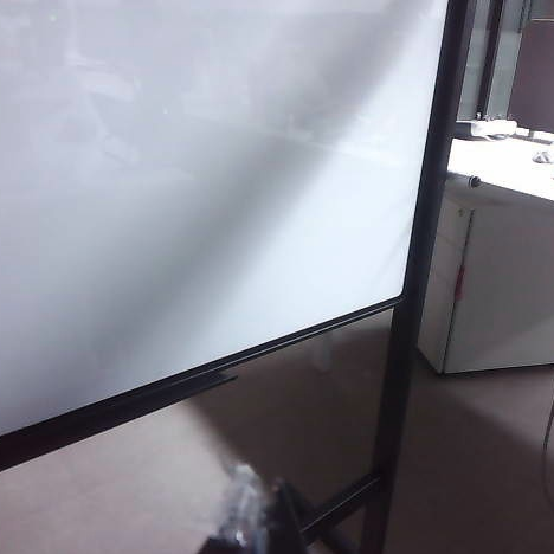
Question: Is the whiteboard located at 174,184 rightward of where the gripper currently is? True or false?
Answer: False.

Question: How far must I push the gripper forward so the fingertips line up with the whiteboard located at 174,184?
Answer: 39.0 cm.

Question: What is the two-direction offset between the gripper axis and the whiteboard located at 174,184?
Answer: Left by 11.7 cm, down by 7.1 cm.

